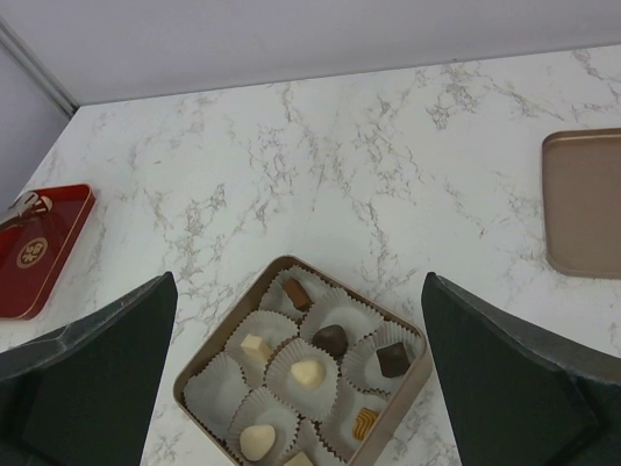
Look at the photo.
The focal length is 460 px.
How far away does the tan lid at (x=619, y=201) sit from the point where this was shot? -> roughly 46.5 centimetres
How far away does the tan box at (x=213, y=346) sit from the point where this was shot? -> roughly 46.2 centimetres
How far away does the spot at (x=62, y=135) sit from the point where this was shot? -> roughly 88.5 centimetres
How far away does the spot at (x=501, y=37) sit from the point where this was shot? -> roughly 63.9 centimetres
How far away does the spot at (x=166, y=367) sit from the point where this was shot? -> roughly 51.6 centimetres
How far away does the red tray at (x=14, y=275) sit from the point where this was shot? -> roughly 68.3 centimetres
